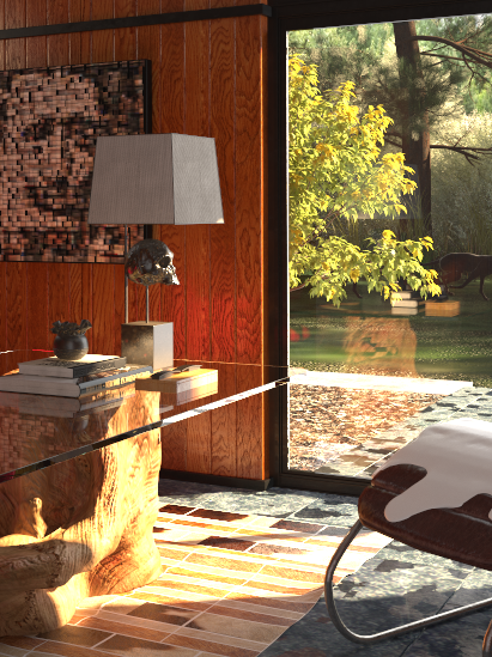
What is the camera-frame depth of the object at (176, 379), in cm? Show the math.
Opposite edges: (135, 384), (217, 376)
Physical size across the view ~ 23.6 cm
Size in the image = sqrt((217 - 135)**2 + (384 - 376)**2) = 82 px
Focal length ~ 1060 px
Depth = focal length * physical size / size in the image = 1060 * 23.6 / 82 = 305.1 cm
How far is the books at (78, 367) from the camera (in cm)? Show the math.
Opposite edges: (18, 369), (126, 363)
Physical size across the view ~ 31.0 cm
Size in the image = sqrt((126 - 18)**2 + (369 - 363)**2) = 108 px
Depth = focal length * physical size / size in the image = 1060 * 31.0 / 108 = 304.3 cm
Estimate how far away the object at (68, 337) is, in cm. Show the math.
Opposite edges: (69, 321), (69, 360)
Physical size across the view ~ 11.4 cm
Size in the image = 360 - 321 = 39 px
Depth = focal length * physical size / size in the image = 1060 * 11.4 / 39 = 309.8 cm
